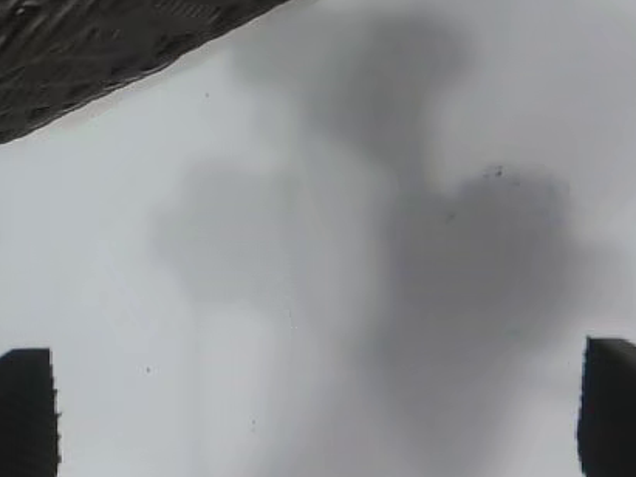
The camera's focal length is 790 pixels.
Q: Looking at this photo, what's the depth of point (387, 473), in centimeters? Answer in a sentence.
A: From the viewpoint of this photo, point (387, 473) is 28.1 cm away.
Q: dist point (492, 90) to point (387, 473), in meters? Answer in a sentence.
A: The distance separating point (492, 90) and point (387, 473) is roughly 0.140 m.
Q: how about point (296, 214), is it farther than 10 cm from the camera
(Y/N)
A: Y
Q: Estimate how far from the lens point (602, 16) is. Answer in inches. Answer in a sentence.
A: The distance between the lens and point (602, 16) is 10.7 in.
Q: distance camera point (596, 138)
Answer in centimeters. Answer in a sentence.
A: From the viewpoint of this photo, point (596, 138) is 26.7 cm away.
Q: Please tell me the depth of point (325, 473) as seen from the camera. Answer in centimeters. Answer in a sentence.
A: The depth of point (325, 473) is 29.1 cm.
